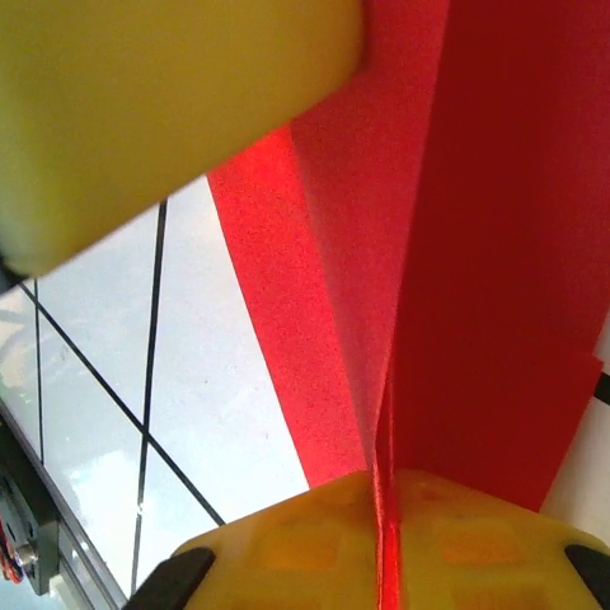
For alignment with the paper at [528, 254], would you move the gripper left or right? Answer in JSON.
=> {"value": "right"}
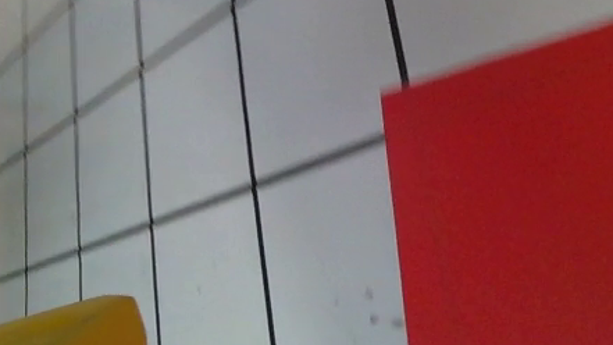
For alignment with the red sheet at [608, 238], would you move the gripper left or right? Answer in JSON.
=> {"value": "right"}
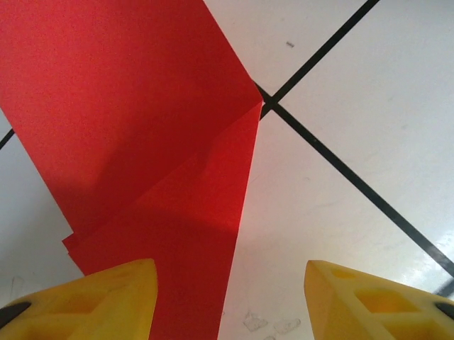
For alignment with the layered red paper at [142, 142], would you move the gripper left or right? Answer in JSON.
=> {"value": "left"}
